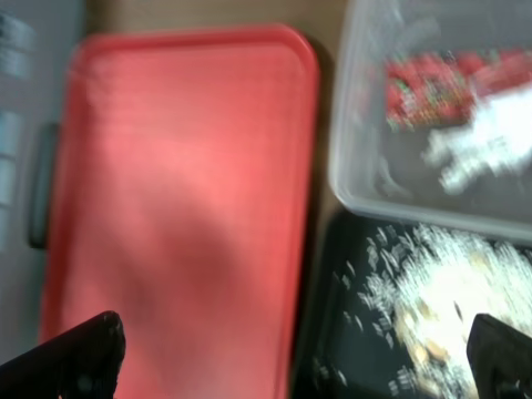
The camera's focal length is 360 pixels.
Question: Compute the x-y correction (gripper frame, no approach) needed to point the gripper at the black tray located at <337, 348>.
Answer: 3.6 centimeters right / 17.9 centimeters down

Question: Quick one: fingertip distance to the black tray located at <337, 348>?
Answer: 24.3 centimeters

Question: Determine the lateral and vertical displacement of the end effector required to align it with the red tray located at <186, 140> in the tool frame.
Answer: 11.5 centimeters left / 2.8 centimeters down

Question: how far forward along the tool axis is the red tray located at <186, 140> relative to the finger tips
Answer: 29.1 centimeters

